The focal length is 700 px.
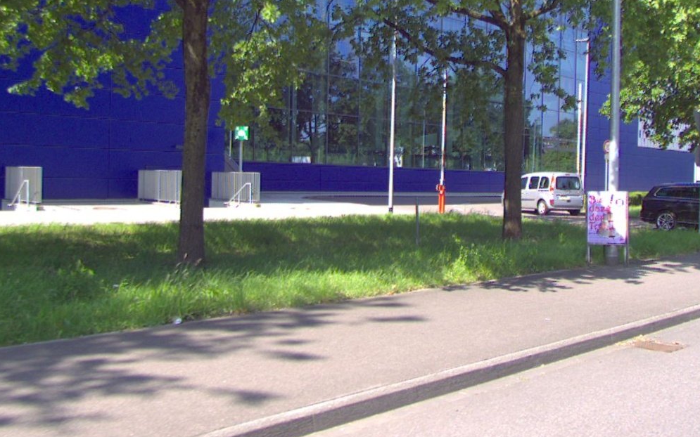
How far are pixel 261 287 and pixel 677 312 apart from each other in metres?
4.78

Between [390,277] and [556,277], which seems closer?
[390,277]

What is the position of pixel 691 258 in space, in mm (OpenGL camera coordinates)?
(6384, -708, -13497)

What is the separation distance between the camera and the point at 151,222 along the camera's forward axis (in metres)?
16.7

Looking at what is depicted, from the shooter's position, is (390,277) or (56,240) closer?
(390,277)

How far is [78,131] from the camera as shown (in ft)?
77.6

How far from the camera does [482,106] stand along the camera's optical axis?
61.7 ft

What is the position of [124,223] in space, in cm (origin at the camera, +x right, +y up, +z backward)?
(-545, -10, -1660)

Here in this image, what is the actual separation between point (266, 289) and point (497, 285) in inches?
133

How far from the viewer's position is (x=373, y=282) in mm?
8606

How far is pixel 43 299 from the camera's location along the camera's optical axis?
6484 mm

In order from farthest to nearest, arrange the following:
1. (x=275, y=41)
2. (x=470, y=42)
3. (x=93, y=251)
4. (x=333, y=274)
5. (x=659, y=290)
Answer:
(x=275, y=41), (x=470, y=42), (x=93, y=251), (x=659, y=290), (x=333, y=274)

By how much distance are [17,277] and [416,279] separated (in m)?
4.90

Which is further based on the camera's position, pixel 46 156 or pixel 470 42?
pixel 46 156

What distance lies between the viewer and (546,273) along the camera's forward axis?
34.8 feet

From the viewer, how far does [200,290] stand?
7283 millimetres

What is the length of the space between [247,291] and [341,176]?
34.7 metres

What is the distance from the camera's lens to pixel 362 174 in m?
43.4

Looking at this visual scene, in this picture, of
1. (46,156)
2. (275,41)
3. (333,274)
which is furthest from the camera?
(46,156)

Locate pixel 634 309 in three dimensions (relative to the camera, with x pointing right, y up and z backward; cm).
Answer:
(327, -100, -829)

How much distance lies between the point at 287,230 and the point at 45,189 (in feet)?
34.6

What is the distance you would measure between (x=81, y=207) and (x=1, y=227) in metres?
6.98

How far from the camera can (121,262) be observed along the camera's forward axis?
38.4 ft
